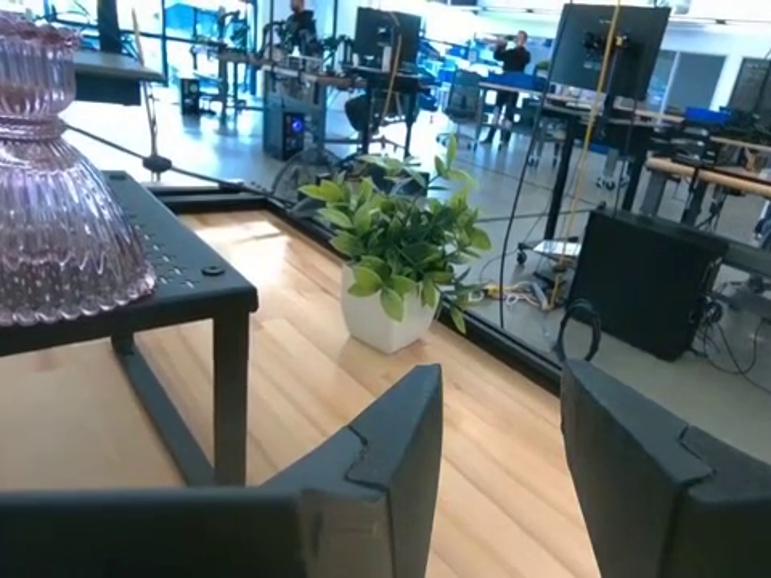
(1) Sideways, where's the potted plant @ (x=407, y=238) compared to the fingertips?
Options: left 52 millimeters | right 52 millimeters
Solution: left 52 millimeters
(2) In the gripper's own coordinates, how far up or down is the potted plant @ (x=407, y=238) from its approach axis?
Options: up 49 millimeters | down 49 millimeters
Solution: down 49 millimeters
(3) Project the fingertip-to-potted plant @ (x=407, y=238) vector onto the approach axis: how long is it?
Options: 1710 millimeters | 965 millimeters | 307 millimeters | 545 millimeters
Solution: 307 millimeters
